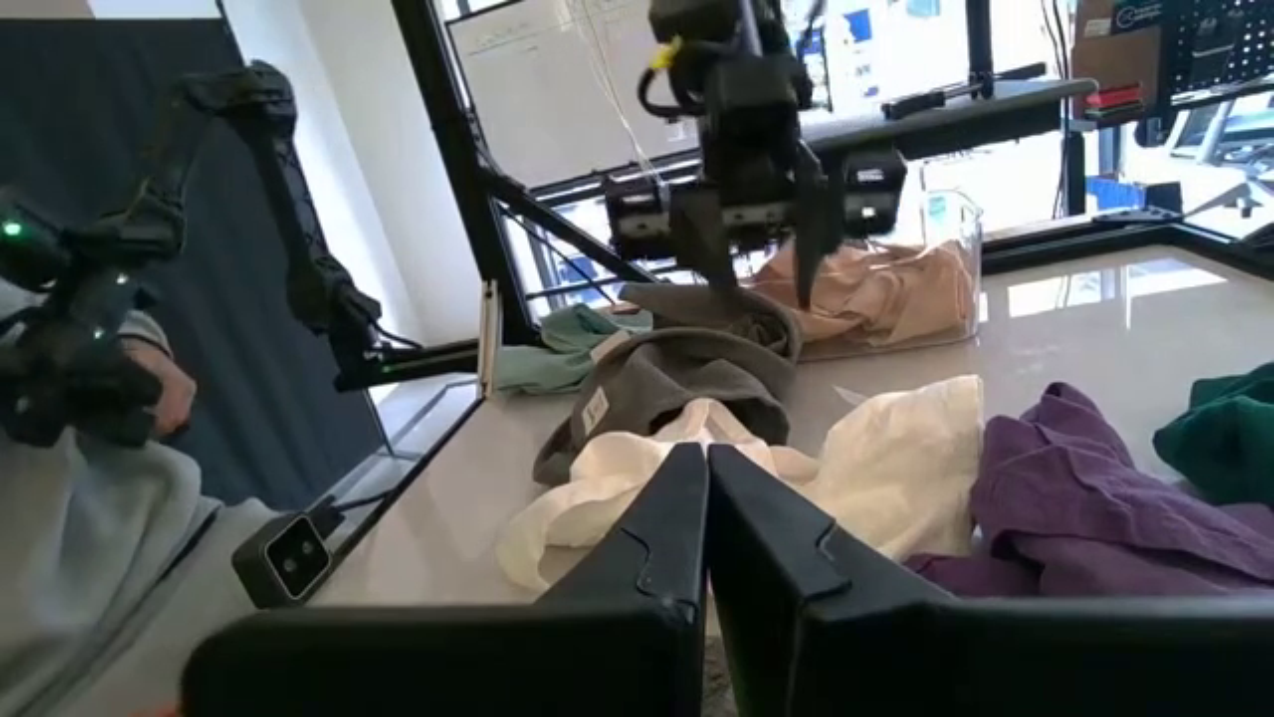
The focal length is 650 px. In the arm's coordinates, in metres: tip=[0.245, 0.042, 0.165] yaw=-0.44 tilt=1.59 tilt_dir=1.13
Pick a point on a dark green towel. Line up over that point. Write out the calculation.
Dark green towel: at (1215, 445)
Where the gripper would land: below the picture
Gap right in the picture ≈ 0.230 m
Gap up in the picture ≈ 0.174 m
Picture right, in the arm's axes = (cos(yaw), sin(yaw)) = (cos(-0.44), sin(-0.44)) = (0.905, -0.426)
Picture up, in the arm's axes = (-sin(yaw), cos(yaw)) = (0.426, 0.905)
Move = gap right × picture right + gap up × picture up = 0.230 × (0.905, -0.426) + 0.174 × (0.426, 0.905) = (0.282, 0.059) m
Goal = tip + move = (0.245, 0.042) + (0.282, 0.059) = (0.527, 0.101) m
Length of the move = √(0.282² + 0.059²) = 0.288 m
Lined up before moving (within 0.02 m)? 0.288 ≥ 0.02, so no
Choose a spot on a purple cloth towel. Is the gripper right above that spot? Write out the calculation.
Purple cloth towel: at (1095, 530)
Where the gripper would land: below the picture
Gap right in the picture ≈ 0.130 m
Gap up in the picture ≈ 0.106 m
Picture right, in the arm's axes = (cos(yaw), sin(yaw)) = (cos(-0.44), sin(-0.44)) = (0.905, -0.426)
Picture up, in the arm's axes = (-sin(yaw), cos(yaw)) = (0.426, 0.905)
Move = gap right × picture right + gap up × picture up = 0.130 × (0.905, -0.426) + 0.106 × (0.426, 0.905) = (0.163, 0.041) m
Goal = tip + move = (0.245, 0.042) + (0.163, 0.041) = (0.408, 0.083) m
Length of the move = √(0.163² + 0.041²) = 0.168 m
Lined up (within 0.02 m)? 0.168 ≥ 0.02, so no
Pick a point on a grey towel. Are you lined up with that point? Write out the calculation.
Grey towel: at (719, 351)
Where the gripper would land: below the picture
Gap right in the picture ≈ 0.017 m
Gap up in the picture ≈ 0.363 m
Picture right, in the arm's axes = (cos(yaw), sin(yaw)) = (cos(-0.44), sin(-0.44)) = (0.905, -0.426)
Picture up, in the arm's axes = (-sin(yaw), cos(yaw)) = (0.426, 0.905)
Move = gap right × picture right + gap up × picture up = 0.017 × (0.905, -0.426) + 0.363 × (0.426, 0.905) = (0.170, 0.321) m
Goal = tip + move = (0.245, 0.042) + (0.170, 0.321) = (0.415, 0.363) m
Length of the move = √(0.170² + 0.321²) = 0.363 m
Lined up (within 0.02 m)? 0.363 ≥ 0.02, so no
